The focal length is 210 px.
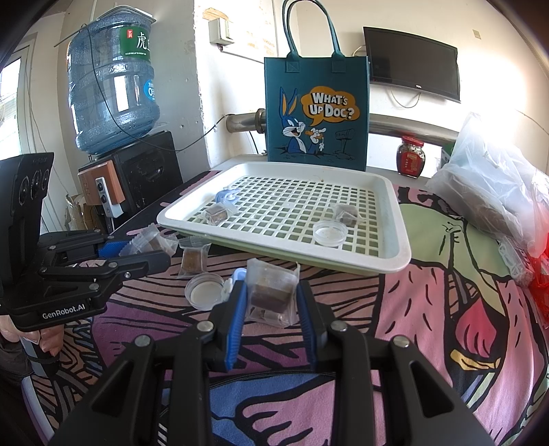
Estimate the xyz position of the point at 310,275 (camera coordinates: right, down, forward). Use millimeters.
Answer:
(40, 45, 212)

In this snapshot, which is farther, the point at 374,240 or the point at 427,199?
the point at 427,199

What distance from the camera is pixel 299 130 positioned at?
1.580ft

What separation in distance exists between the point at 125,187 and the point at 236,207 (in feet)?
1.032

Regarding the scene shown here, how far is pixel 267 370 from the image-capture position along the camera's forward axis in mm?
132

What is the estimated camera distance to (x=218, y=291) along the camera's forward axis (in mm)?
197

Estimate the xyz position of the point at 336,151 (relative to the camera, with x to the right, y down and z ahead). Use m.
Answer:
(0.156, -0.195, 0.469)

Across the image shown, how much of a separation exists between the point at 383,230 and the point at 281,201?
16.0 centimetres

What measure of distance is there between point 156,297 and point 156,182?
0.403m

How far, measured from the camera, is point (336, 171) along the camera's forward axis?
0.372m

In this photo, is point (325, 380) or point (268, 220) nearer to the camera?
point (325, 380)

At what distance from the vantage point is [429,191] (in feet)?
1.151

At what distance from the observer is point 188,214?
31.2cm

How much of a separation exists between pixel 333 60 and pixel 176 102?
446 mm

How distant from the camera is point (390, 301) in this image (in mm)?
171

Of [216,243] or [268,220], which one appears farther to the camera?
[268,220]

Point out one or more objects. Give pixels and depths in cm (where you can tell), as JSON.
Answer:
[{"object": "wrapped snack", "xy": [194, 259], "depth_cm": 21.1}, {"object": "water bottle", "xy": [110, 82]}]

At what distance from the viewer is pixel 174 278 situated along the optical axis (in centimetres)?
21.7
